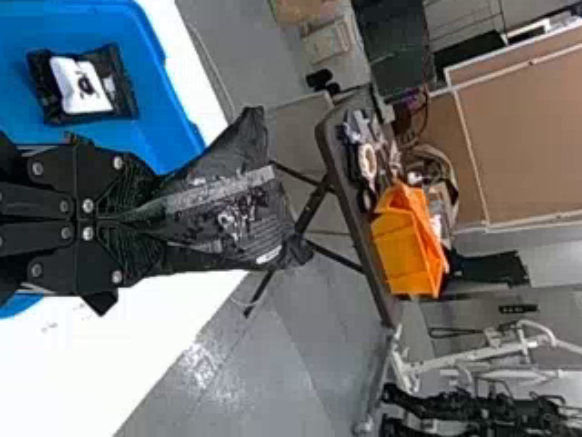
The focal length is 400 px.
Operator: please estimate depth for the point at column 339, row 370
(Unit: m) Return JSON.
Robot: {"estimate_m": 2.56}
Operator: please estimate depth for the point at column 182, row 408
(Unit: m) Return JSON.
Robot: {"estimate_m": 1.48}
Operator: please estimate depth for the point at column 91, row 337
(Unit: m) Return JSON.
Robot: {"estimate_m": 0.43}
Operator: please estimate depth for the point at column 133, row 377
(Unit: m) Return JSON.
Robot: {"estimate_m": 0.47}
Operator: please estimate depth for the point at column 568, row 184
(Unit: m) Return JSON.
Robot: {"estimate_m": 2.90}
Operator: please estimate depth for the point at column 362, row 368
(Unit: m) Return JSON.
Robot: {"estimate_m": 2.88}
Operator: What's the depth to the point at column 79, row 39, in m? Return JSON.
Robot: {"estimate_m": 0.44}
